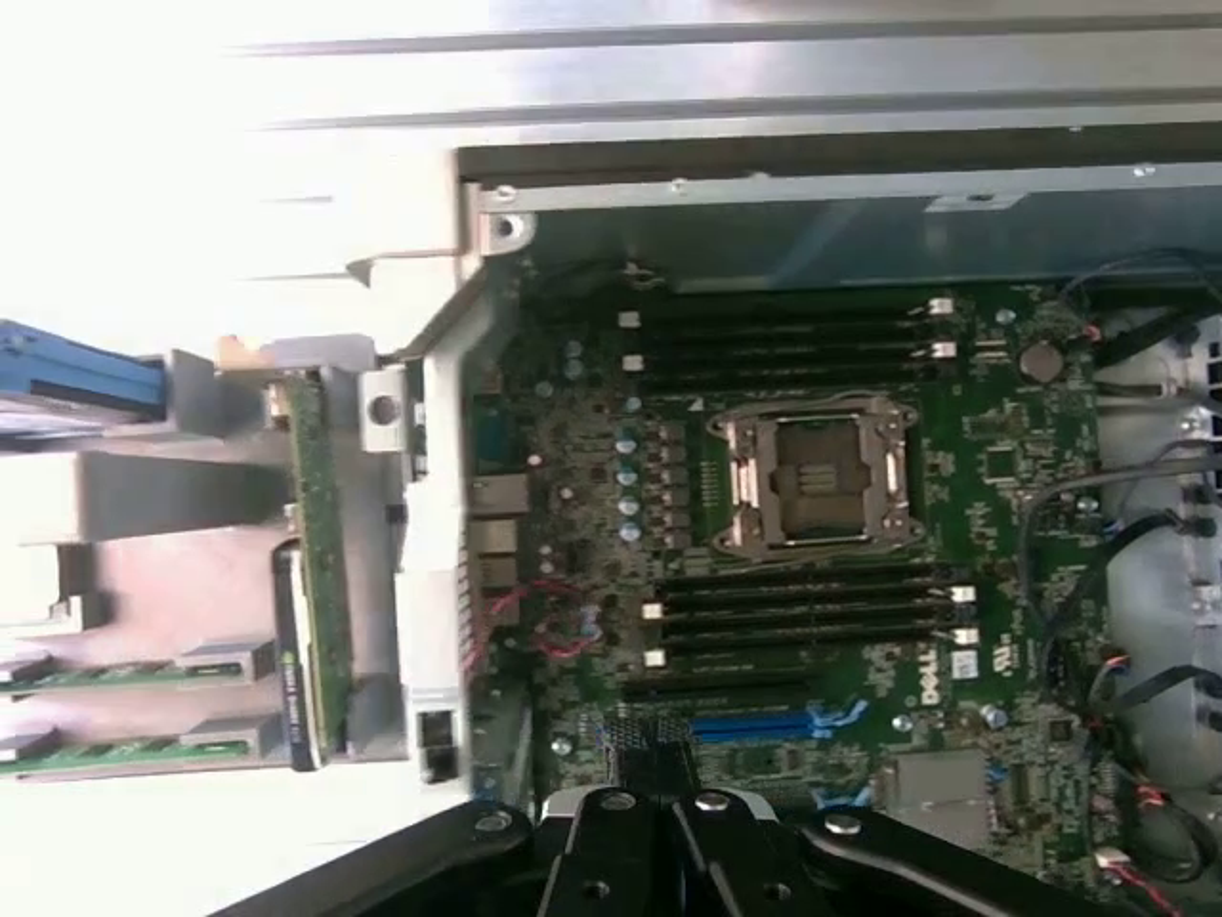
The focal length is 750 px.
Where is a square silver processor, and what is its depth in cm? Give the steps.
Location: (816, 467)
Opposite edges: (732, 481), (906, 472)
Apparent size = sqrt((906 - 732)**2 + (481 - 472)**2) = 174 px
Real size ~ 8.4 cm
Distance from the camera = focal length * real size / apparent size = 750 * 8.4 / 174 = 36.2 cm
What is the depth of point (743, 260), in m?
0.316
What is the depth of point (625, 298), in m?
0.356
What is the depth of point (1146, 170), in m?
0.220
